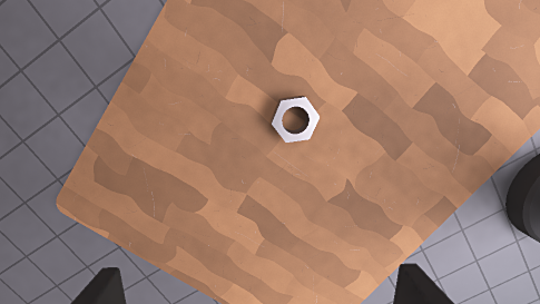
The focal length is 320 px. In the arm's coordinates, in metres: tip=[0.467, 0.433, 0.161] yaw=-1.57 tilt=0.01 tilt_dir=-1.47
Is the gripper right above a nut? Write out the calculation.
Nut: at (304, 128)
Going straight down, the gripper lands at: (254, 165)
Gap right in the picture ≈ 0.039 m
Gap up in the picture ≈ 0.033 m
Picture right, in the arm's axes = (cos(yaw), sin(yaw)) = (cos(-1.57), sin(-1.57)) = (0.001, -1.000)
Picture up, in the arm's axes = (-sin(yaw), cos(yaw)) = (1.000, 0.001)
Move = gap right × picture right + gap up × picture up = 0.039 × (0.001, -1.000) + 0.033 × (1.000, 0.001) = (0.033, -0.039) m
Target = tip + move = (0.467, 0.433) + (0.033, -0.039) = (0.500, 0.394) m
Length of the move = √(0.033² + (-0.039)²) = 0.051 m
Lined up (within 0.02 m)? 0.051 ≥ 0.02, so no
